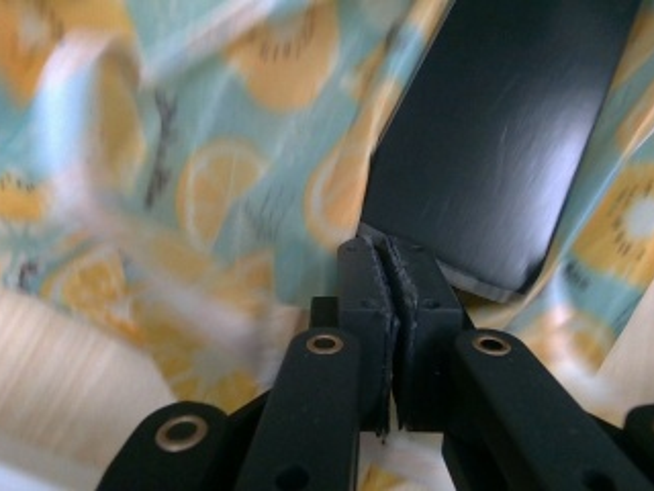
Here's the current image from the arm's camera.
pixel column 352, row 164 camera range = 117 millimetres
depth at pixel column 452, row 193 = 124 millimetres
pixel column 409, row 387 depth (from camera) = 76 millimetres
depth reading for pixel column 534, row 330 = 112 millimetres
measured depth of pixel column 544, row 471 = 46 millimetres
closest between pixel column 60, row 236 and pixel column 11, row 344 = Pixel column 60, row 236
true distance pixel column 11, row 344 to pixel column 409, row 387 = 142 millimetres
